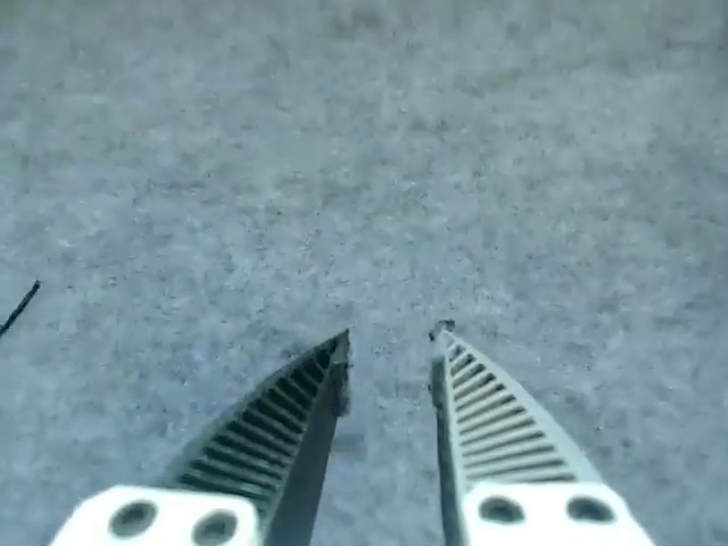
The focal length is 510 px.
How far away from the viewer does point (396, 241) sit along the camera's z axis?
0.192 meters

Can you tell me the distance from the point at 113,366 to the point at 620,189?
0.640ft

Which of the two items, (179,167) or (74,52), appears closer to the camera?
(179,167)

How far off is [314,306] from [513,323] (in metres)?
0.069

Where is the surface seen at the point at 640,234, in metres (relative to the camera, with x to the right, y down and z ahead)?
(0.096, -0.013, 0.178)

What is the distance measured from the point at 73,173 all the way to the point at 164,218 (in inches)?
2.21

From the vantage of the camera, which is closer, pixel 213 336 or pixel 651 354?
pixel 651 354

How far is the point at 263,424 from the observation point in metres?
0.098

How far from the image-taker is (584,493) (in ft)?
0.249

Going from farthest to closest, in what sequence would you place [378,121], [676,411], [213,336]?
[378,121], [213,336], [676,411]

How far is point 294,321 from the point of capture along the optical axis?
0.185m

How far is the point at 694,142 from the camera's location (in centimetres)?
18.9

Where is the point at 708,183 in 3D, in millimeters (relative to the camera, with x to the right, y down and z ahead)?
(122, -31, 182)

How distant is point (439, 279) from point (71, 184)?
0.554 feet

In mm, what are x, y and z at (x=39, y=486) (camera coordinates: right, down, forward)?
(-110, 73, 174)

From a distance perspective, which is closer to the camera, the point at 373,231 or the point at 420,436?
the point at 420,436

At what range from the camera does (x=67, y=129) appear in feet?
0.802

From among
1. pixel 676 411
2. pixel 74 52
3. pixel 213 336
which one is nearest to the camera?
pixel 676 411

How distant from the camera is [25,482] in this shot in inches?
6.90

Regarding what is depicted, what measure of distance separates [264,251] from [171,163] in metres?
0.066

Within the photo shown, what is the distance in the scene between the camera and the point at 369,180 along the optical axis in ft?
0.672

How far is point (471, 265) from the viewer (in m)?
0.183

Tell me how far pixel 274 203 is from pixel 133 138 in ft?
0.266
